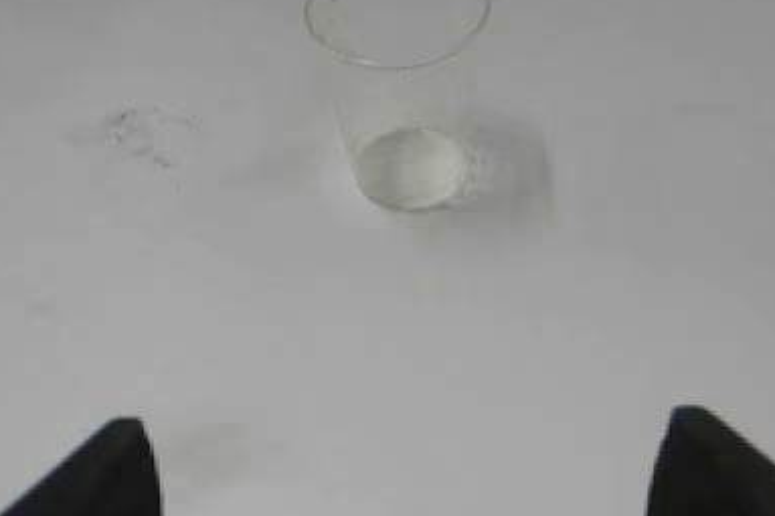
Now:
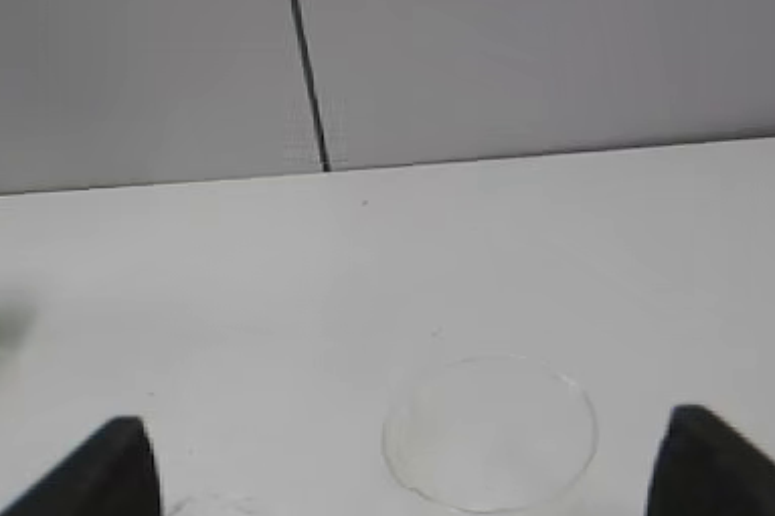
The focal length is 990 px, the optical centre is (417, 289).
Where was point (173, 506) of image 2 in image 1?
[118, 116]
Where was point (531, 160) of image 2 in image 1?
out of view
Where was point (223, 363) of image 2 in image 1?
[156, 6]
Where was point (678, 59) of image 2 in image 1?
out of view
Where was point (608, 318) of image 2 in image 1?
out of view
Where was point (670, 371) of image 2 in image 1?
[569, 11]
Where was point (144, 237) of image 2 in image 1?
out of view
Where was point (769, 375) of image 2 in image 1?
[657, 13]
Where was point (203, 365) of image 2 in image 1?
[137, 8]
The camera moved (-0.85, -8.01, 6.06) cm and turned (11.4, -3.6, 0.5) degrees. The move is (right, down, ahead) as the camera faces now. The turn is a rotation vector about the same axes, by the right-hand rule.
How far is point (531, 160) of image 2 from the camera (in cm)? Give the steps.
In image 1: out of view, so can't triangulate
Estimated depth ≈ 61.8 cm
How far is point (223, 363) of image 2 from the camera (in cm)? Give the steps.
In image 1: (156, 6)
Lens distortion: small
With the camera's turn undone = (156, 6) rotated by (-11.4, 3.6, -0.5) degrees = (228, 215)
Parallax in y = 215 - 363 = -148 px
Pixels from centre = 215 - 289 = -74 px
Depth = (focal length · move down - pixels from centre · move ahead) / parallax = (990 · (-8.01) - (-74) · 6.06) / (-148) = (-7929.9 - (-448.44)) / (-148) = -7481.46 / (-148) = 50.6 cm
